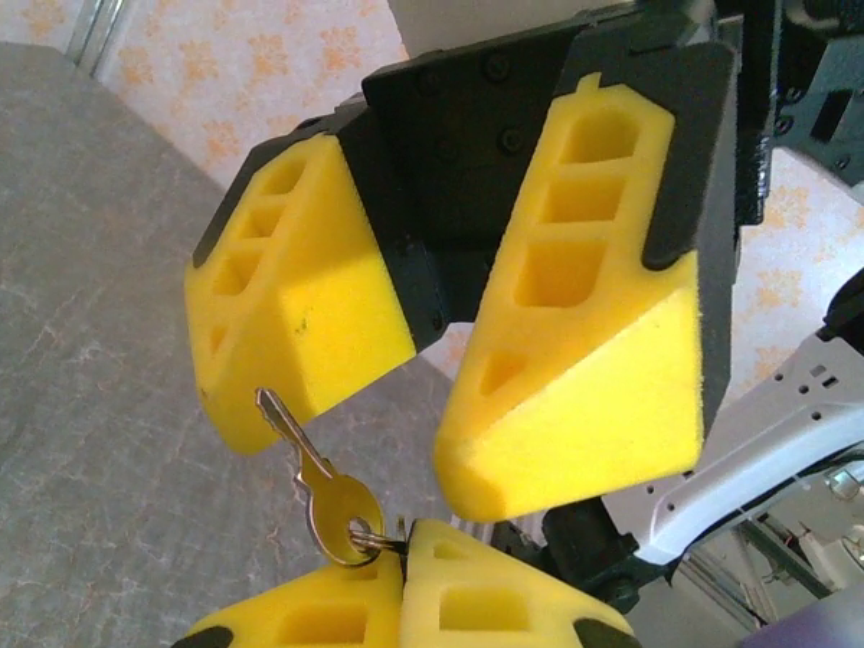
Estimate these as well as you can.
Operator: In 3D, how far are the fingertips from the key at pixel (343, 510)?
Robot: 0.016 meters
